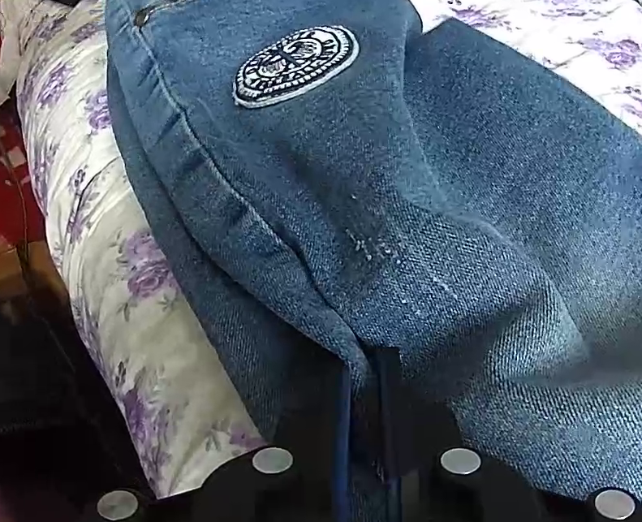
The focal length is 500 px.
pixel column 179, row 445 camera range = 153 millimeters
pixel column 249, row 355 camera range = 132 millimeters
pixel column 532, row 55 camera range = 264 millimeters
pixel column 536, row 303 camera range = 112 millimeters
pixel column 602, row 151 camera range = 136 millimeters
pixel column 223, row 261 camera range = 142 millimeters
